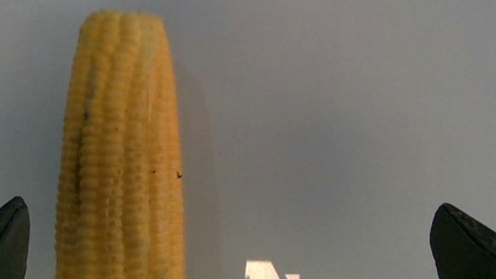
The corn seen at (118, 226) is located 7.8 centimeters from the end effector's fingertips.
